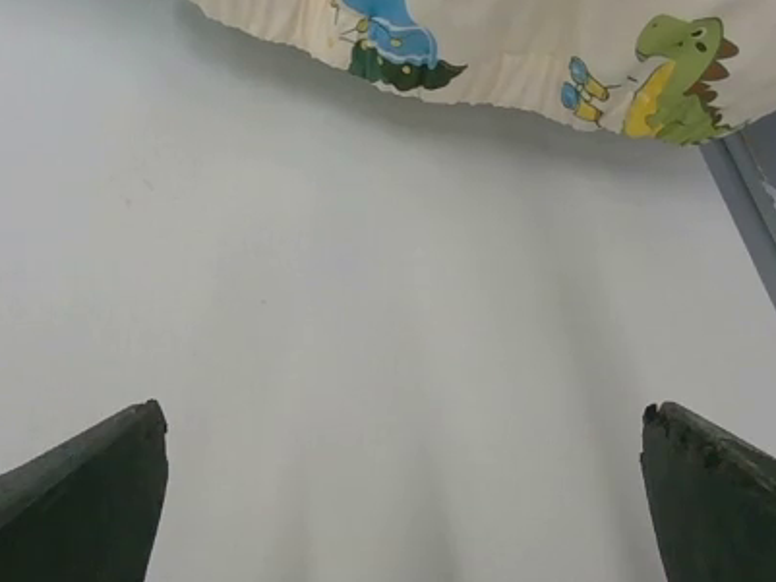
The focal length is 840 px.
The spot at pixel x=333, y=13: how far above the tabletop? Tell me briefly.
The spot at pixel x=333, y=13 is 53mm above the tabletop.
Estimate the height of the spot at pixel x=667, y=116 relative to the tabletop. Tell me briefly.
Measured up from the tabletop, the spot at pixel x=667, y=116 is at 50mm.
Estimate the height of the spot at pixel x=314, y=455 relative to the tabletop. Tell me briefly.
Measured up from the tabletop, the spot at pixel x=314, y=455 is at 0mm.
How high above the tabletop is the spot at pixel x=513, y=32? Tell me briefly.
The spot at pixel x=513, y=32 is 72mm above the tabletop.
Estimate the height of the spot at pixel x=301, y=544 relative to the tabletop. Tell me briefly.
Relative to the tabletop, the height of the spot at pixel x=301, y=544 is 0mm.
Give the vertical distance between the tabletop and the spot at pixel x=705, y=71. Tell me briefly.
Measured up from the tabletop, the spot at pixel x=705, y=71 is at 77mm.
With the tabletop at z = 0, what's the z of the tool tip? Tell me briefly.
To bring its tips level with the tabletop, the hand must descend 98mm.
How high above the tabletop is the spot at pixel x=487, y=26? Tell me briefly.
Measured up from the tabletop, the spot at pixel x=487, y=26 is at 72mm.
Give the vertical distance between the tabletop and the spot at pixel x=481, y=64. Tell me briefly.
The spot at pixel x=481, y=64 is 55mm above the tabletop.
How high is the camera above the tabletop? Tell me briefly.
The lens's height over the tabletop is 221mm.
